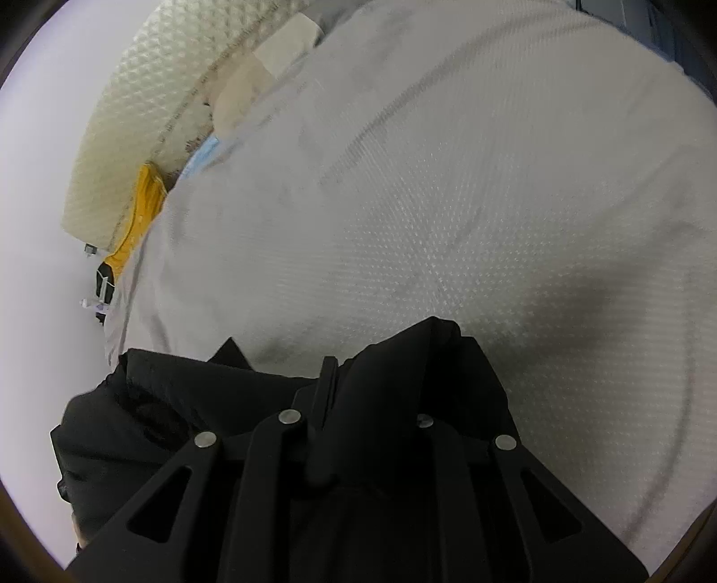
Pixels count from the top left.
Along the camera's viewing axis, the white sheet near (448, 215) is 174 millimeters out.
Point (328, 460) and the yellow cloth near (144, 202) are 1049 millimeters apart.
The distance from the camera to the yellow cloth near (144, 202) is 709 millimeters.
